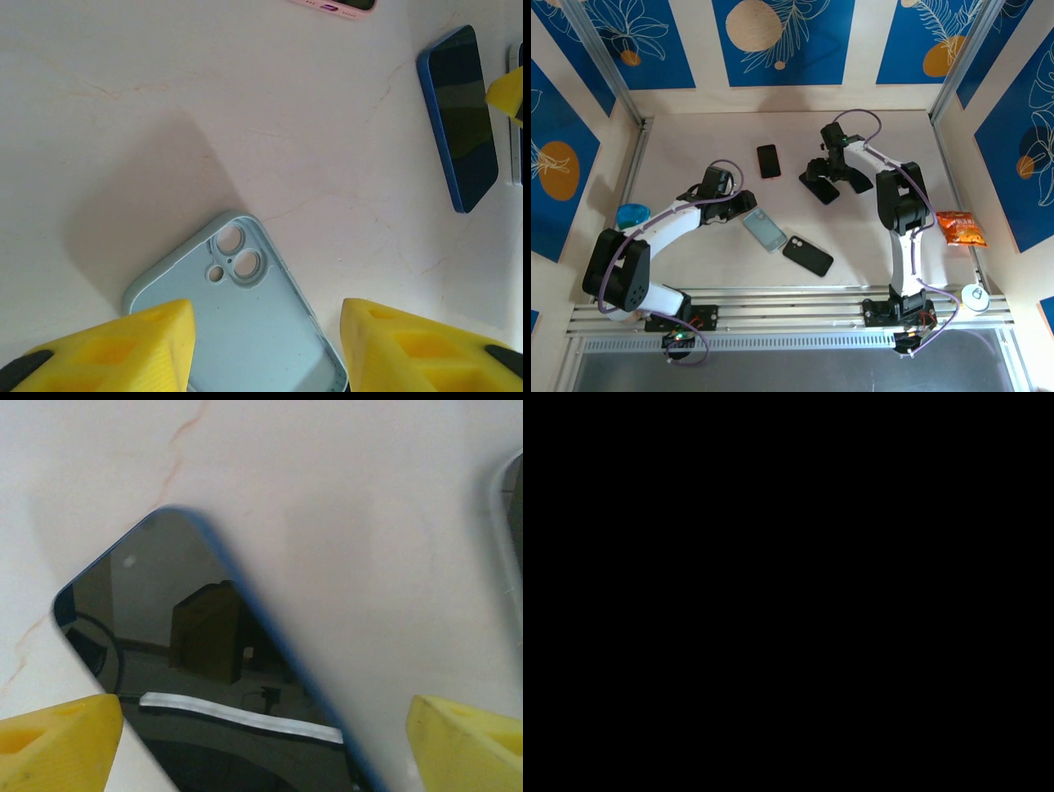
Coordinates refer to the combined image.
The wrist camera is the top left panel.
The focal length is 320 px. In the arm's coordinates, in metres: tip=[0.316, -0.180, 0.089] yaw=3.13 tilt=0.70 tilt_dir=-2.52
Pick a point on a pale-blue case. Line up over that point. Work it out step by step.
Pale-blue case: at (238, 314)
Spot straight below the gripper: (182, 262)
Gap right in the image ≈ 0.030 m
Gap up in the image ≈ -0.034 m
Image right, in the arm's axes = (cos(yaw), sin(yaw)) = (cos(3.13), sin(3.13)) = (-1.000, 0.012)
Image up, in the arm's axes = (-sin(yaw), cos(yaw)) = (-0.012, -1.000)
Move = gap right × image right + gap up × image up = 0.030 × (-1.000, 0.012) + (-0.034) × (-0.012, -1.000) = (-0.030, 0.034) m
Target = tip + move = (0.316, -0.180) + (-0.030, 0.034) = (0.286, -0.146) m
Distance to move = √((-0.030)² + 0.034²) = 0.045 m
Lined up before the move (within 0.02 m)? 0.045 ≥ 0.02, so no
